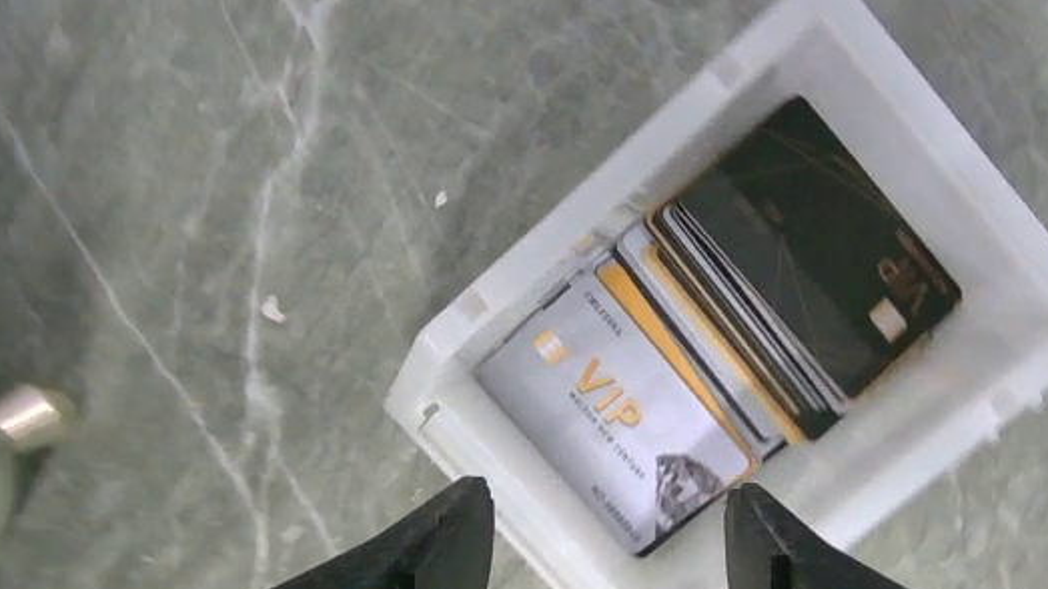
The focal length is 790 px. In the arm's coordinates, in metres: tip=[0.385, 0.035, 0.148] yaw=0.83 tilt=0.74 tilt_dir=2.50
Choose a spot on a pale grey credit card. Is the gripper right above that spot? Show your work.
Pale grey credit card: at (580, 379)
Going straight down, the gripper lands at: (659, 403)
Gap right in the image ≈ -0.027 m
Gap up in the image ≈ 0.008 m
Image right, in the arm's axes = (cos(yaw), sin(yaw)) = (cos(0.83), sin(0.83)) = (0.675, 0.738)
Image up, in the arm's axes = (-sin(yaw), cos(yaw)) = (-0.738, 0.675)
Move = gap right × image right + gap up × image up = -0.027 × (0.675, 0.738) + 0.008 × (-0.738, 0.675) = (-0.024, -0.015) m
Target = tip + move = (0.385, 0.035) + (-0.024, -0.015) = (0.361, 0.020) m
Distance to move = √((-0.024)² + (-0.015)²) = 0.028 m
Lined up (within 0.02 m)? 0.028 ≥ 0.02, so no
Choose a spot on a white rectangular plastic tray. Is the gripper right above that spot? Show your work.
White rectangular plastic tray: at (1030, 319)
Going straight down, the gripper lands at: (659, 403)
Gap right in the image ≈ 0.102 m
Gap up in the image ≈ 0.031 m
Image right, in the arm's axes = (cos(yaw), sin(yaw)) = (cos(0.83), sin(0.83)) = (0.675, 0.738)
Image up, in the arm's axes = (-sin(yaw), cos(yaw)) = (-0.738, 0.675)
Move = gap right × image right + gap up × image up = 0.102 × (0.675, 0.738) + 0.031 × (-0.738, 0.675) = (0.046, 0.096) m
Target = tip + move = (0.385, 0.035) + (0.046, 0.096) = (0.431, 0.131) m
Distance to move = √(0.046² + 0.096²) = 0.106 m
Lined up (within 0.02 m)? 0.106 ≥ 0.02, so no
